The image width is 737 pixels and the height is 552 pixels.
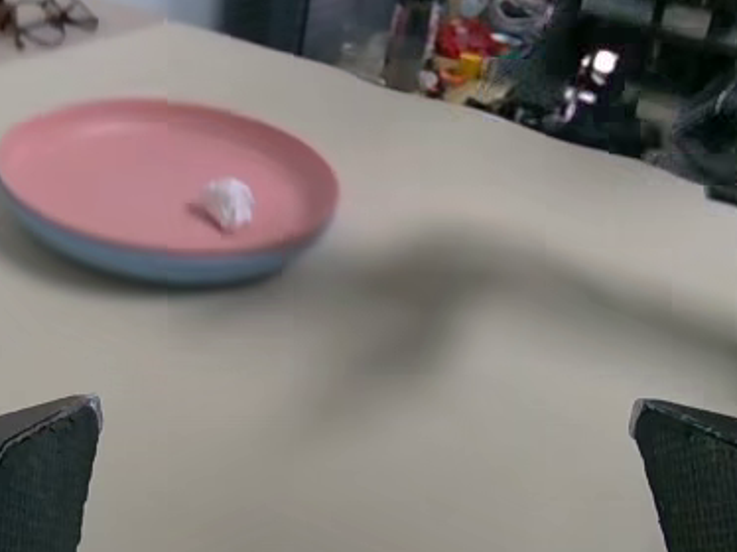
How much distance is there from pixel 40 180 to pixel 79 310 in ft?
0.365

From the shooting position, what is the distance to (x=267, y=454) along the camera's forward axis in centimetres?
28.4

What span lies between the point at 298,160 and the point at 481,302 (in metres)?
0.143

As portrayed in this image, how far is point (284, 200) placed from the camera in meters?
0.457

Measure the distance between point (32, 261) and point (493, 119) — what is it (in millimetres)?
485

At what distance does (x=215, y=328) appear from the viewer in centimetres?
34.8

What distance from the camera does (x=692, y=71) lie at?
33.2 centimetres

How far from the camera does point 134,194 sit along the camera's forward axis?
1.405ft

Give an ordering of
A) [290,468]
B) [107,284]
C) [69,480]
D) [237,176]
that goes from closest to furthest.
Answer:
[69,480]
[290,468]
[107,284]
[237,176]

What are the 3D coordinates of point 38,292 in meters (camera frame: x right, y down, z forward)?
(-0.150, 0.007, 0.341)

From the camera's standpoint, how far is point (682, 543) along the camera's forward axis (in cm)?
9.2

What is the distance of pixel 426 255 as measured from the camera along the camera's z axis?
1.515 ft

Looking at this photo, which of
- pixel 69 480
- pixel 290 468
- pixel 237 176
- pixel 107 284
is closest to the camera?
pixel 69 480

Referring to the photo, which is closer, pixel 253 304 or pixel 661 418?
pixel 661 418

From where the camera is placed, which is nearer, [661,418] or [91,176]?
[661,418]

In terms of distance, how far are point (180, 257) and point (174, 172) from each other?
0.131m

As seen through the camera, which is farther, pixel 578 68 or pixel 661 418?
pixel 578 68

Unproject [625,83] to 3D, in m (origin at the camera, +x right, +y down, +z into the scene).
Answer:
(0.104, -0.078, 0.335)

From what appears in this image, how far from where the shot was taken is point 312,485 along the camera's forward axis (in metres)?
0.275

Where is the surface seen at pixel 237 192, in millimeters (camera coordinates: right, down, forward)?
(-73, -46, 430)

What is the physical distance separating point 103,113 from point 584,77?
28.6 cm

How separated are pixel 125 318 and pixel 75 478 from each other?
0.850 feet

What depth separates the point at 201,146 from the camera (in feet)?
1.620
